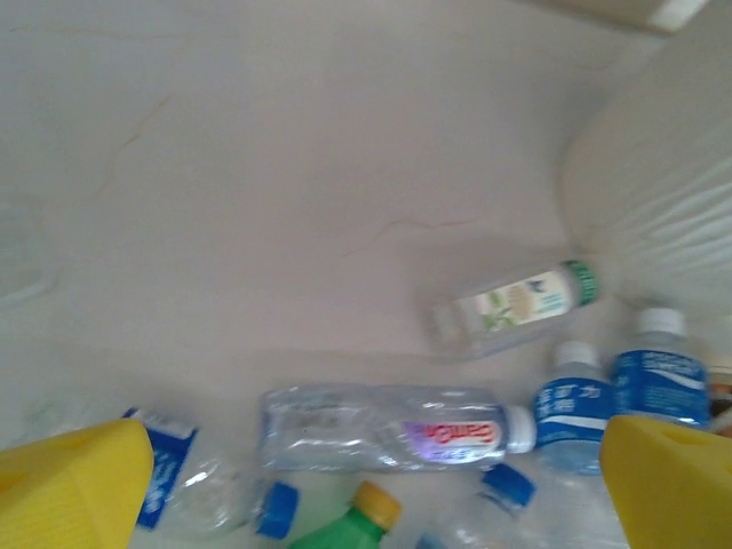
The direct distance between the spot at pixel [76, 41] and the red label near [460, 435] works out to 42.0 centimeters.
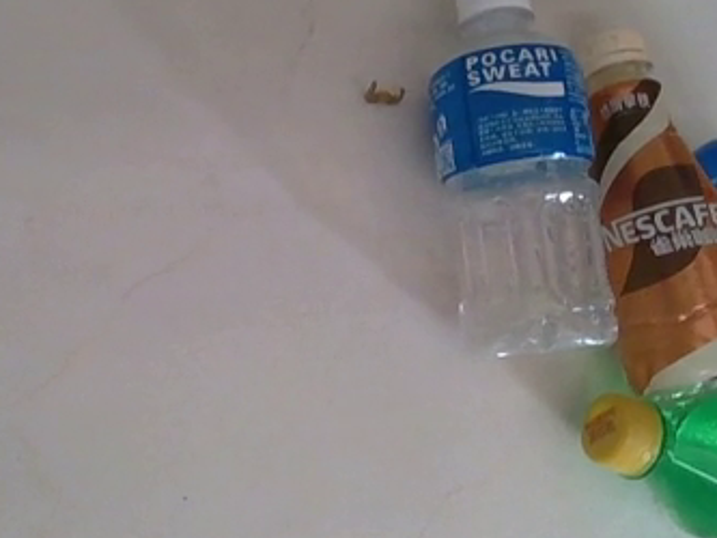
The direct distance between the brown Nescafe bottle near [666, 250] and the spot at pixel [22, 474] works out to 26.2 centimeters.
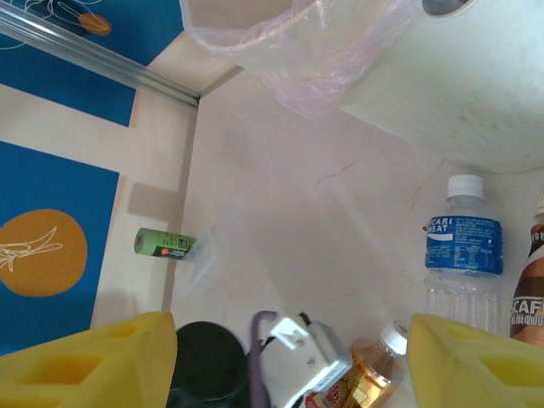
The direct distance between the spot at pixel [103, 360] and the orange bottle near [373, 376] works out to 36.0 centimeters.
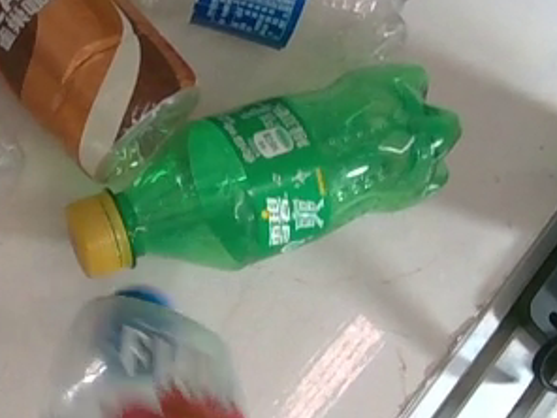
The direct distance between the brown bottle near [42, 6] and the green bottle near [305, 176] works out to 11.2 centimeters.
